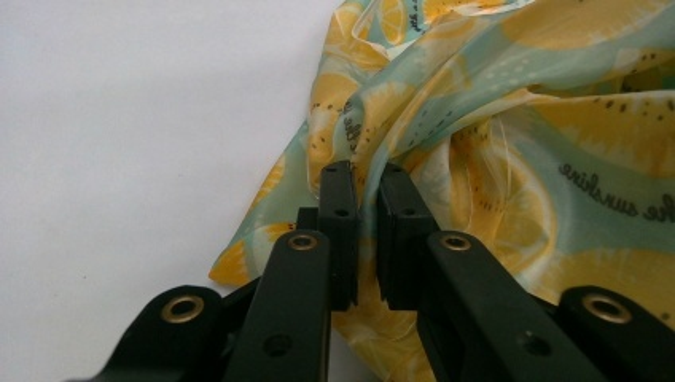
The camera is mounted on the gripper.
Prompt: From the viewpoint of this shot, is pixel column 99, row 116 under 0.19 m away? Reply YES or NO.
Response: YES

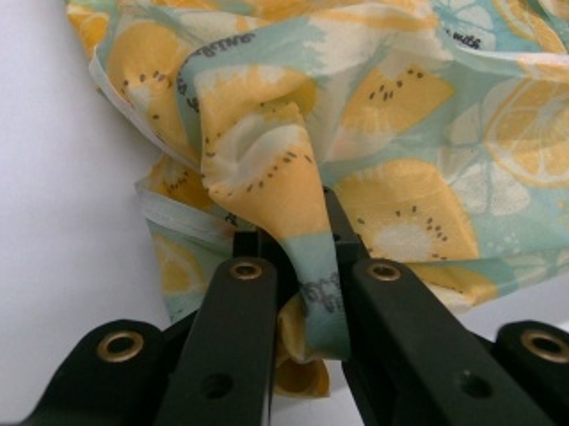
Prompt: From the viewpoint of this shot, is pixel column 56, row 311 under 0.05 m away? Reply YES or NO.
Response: NO

